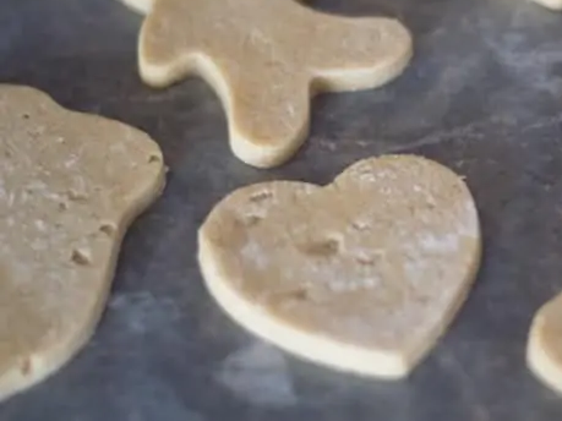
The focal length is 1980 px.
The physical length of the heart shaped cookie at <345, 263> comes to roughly 6cm.
